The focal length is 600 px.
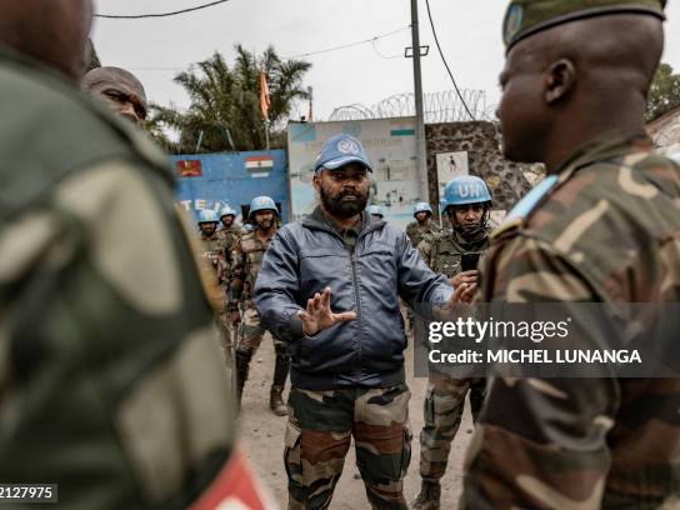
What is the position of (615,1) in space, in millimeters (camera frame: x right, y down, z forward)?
(550, -505, 1194)

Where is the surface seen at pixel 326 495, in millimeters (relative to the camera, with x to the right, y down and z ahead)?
(-61, 1112, 2776)

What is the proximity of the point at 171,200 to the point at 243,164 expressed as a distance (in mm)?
15636

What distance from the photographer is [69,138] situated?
22.0 inches

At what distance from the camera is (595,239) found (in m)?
1.08

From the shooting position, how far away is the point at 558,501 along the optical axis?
41.2 inches

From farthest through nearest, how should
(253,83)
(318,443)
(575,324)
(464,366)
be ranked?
(253,83)
(464,366)
(318,443)
(575,324)

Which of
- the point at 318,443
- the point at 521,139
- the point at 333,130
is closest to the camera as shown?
the point at 521,139

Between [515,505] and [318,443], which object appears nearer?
[515,505]

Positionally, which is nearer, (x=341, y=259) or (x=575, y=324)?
(x=575, y=324)

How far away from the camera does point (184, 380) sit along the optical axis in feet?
1.90

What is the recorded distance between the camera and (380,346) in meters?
2.75

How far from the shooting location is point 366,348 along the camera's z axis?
2728 millimetres

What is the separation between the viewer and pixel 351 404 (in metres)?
2.75

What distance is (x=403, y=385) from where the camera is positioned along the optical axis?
9.43 ft

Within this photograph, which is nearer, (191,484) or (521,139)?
(191,484)

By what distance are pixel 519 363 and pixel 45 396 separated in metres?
0.85

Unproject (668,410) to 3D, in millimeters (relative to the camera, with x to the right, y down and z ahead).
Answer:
(631, 299, 1149)

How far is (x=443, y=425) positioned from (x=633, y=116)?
282cm

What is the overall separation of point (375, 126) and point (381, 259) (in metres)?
11.8

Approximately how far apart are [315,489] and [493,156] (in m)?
12.2

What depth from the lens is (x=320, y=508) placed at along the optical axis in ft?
9.10

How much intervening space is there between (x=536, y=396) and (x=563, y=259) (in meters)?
0.25
